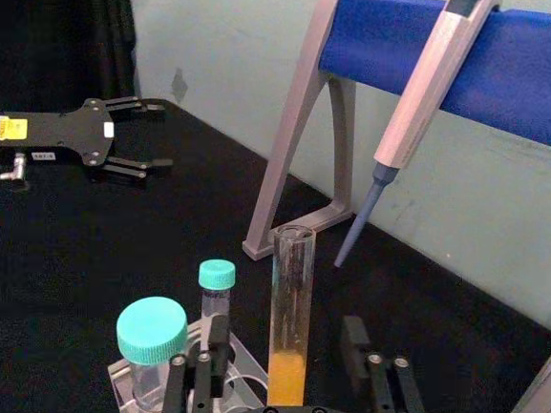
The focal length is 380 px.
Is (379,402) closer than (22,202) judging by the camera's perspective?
Yes

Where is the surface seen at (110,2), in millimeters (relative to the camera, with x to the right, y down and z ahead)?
(-365, -452, 824)

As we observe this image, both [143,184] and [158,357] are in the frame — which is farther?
[143,184]

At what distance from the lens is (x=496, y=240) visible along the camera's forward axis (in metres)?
0.392

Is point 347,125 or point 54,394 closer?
point 54,394

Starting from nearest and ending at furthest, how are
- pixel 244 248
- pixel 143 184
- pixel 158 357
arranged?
pixel 158 357 → pixel 143 184 → pixel 244 248

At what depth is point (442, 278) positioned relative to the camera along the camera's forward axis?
423 mm

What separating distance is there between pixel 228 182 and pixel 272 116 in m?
0.131

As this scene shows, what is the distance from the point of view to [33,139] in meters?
0.322

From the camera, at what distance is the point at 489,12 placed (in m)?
0.238

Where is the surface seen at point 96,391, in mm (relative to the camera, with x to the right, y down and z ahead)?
(-133, 138, 274)

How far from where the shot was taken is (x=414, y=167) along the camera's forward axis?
438 millimetres

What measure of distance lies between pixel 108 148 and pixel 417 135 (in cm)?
26.2

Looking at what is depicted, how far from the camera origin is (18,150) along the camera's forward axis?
1.044 ft

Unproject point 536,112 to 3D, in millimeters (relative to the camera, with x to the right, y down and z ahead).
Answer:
(155, -56, 225)

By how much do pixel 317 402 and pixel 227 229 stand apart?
231 mm

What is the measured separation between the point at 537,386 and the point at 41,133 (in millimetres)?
427

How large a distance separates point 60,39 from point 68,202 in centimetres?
55.9

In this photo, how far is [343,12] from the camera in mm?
317

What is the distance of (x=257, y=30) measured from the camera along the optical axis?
0.565 metres

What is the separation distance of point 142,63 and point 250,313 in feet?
2.473

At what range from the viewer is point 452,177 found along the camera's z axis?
407 mm

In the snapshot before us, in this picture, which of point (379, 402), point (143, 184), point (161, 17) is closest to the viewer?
point (379, 402)
